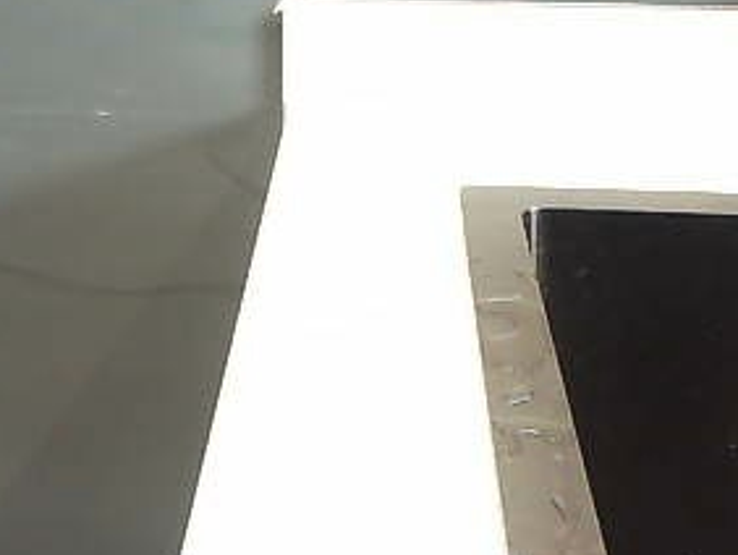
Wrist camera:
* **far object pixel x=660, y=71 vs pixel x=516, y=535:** pixel x=660, y=71
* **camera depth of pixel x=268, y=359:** 388mm
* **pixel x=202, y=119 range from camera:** 651mm
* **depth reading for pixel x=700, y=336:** 533mm
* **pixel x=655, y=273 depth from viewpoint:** 519mm
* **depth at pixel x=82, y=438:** 739mm
